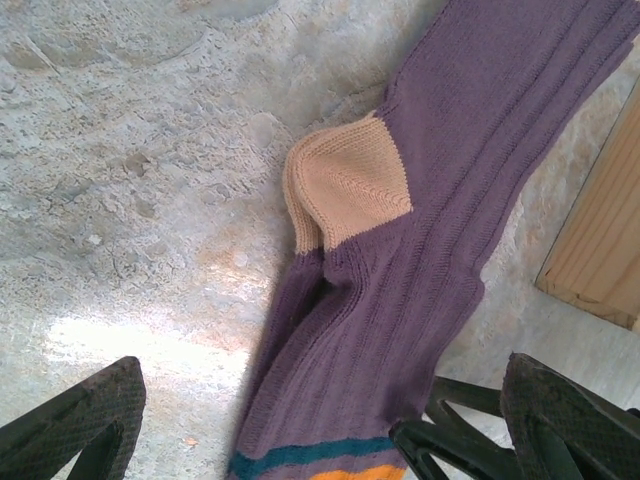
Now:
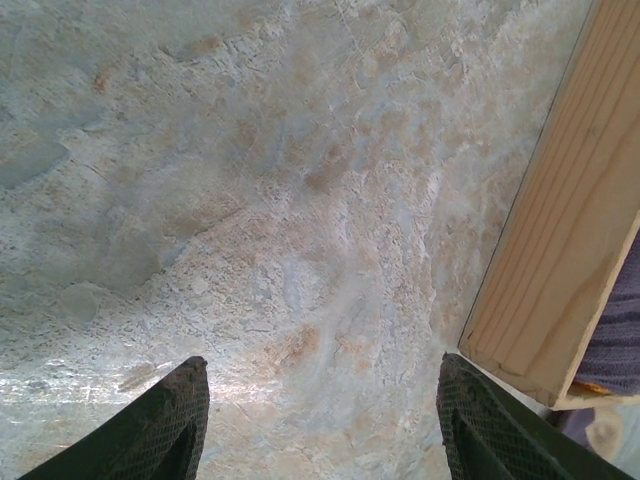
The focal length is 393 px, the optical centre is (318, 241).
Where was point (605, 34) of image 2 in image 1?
out of view
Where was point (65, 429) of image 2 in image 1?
[232, 237]
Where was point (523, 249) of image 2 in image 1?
[608, 182]
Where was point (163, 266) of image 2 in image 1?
[322, 115]
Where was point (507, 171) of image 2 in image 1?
[600, 106]
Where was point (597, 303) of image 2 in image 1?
out of view
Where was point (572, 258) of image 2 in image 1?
out of view
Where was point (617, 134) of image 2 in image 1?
out of view
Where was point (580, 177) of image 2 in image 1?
out of view
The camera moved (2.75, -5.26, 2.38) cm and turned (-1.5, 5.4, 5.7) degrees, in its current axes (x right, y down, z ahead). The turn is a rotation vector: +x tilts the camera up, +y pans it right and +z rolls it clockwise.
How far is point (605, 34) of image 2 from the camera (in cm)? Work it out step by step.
Same point in image 1: out of view, so can't triangulate
Estimated depth ~ 17.7 cm
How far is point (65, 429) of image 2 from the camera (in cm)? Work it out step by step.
Same point in image 1: (232, 237)
Lens distortion: small
Corrected for the turn = (232, 237) rotated by (1.5, -5.4, -5.7) degrees = (192, 237)
Shift in y = 237 - 429 = -192 px
Pixels from centre = 237 - 241 = -4 px
Depth = (focal length * move down - pixels from centre * move ahead) / shift = (393 * (-5.26) - (-4) * 2.38) / (-192) = (-2067.18 - (-9.52)) / (-192) = -2057.66 / (-192) = 10.7 cm
